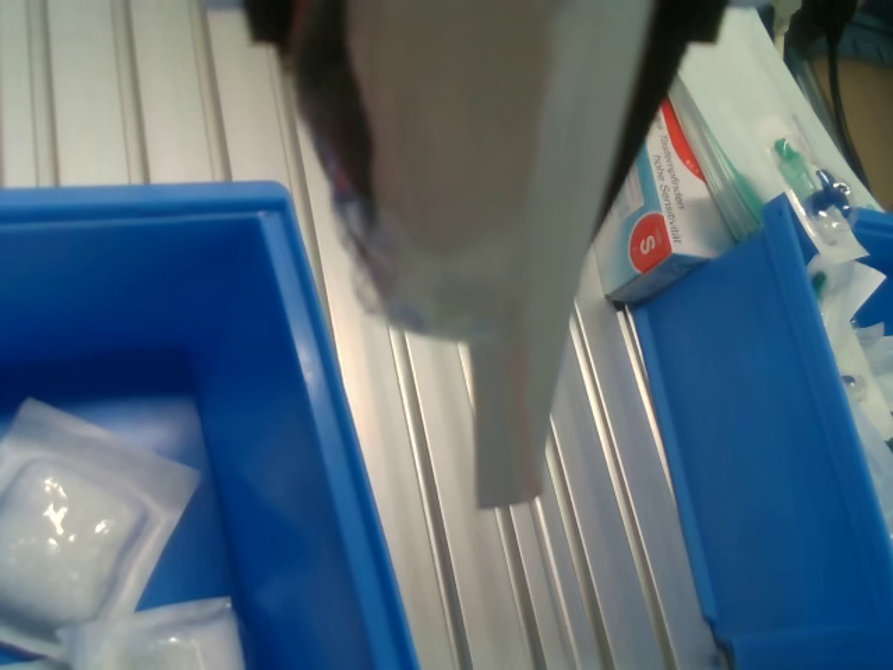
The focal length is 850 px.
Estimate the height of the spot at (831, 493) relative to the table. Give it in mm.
101

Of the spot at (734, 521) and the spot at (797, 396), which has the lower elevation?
spot at (734, 521)

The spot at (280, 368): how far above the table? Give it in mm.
108

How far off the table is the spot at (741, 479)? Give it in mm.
47

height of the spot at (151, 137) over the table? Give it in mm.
0

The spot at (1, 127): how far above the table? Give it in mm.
0

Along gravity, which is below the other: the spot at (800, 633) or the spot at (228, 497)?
spot at (228, 497)

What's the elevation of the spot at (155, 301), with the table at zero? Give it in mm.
65

